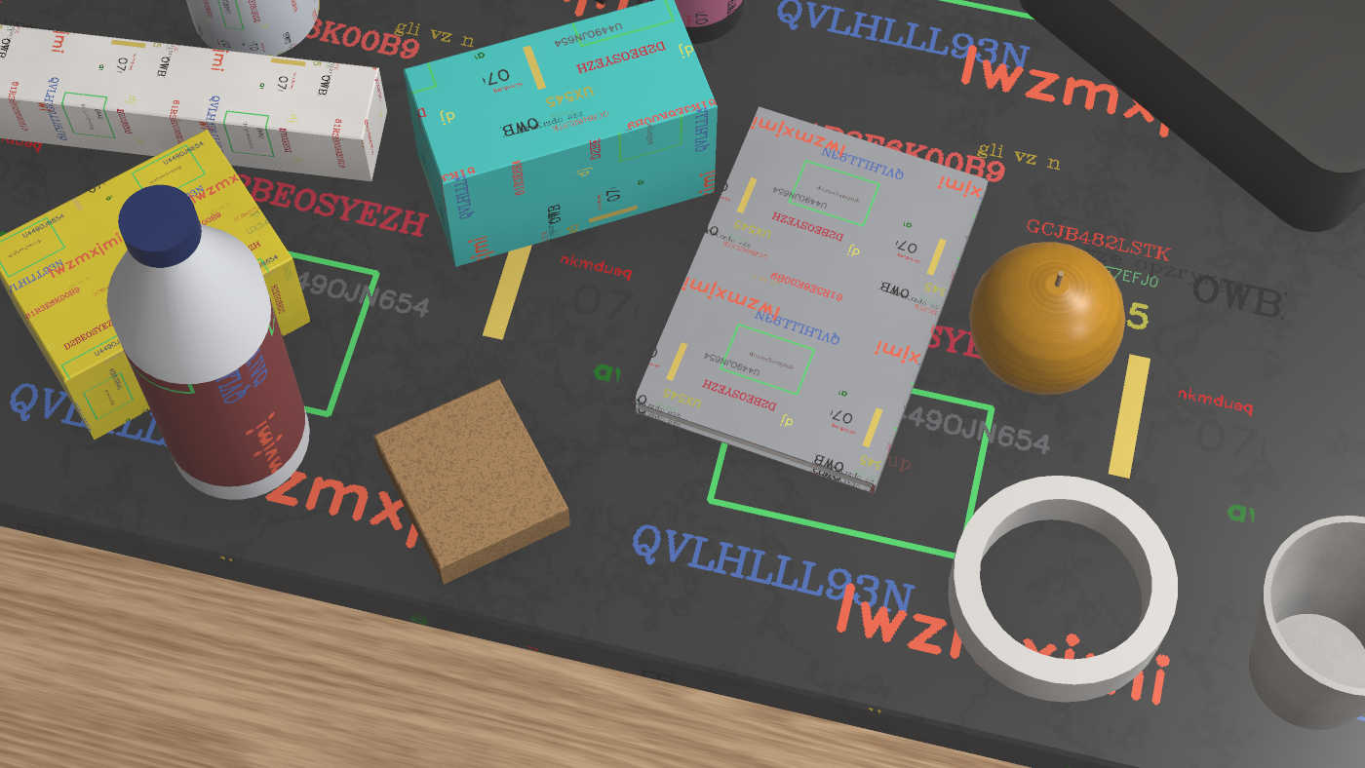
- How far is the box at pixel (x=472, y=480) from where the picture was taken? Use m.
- 1.07 m.
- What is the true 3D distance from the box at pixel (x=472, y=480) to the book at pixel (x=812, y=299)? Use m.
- 0.19 m.
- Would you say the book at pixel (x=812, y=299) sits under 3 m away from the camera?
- Yes.
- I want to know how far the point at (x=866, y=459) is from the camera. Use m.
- 1.09 m.
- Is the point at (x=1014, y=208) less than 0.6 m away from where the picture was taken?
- No.
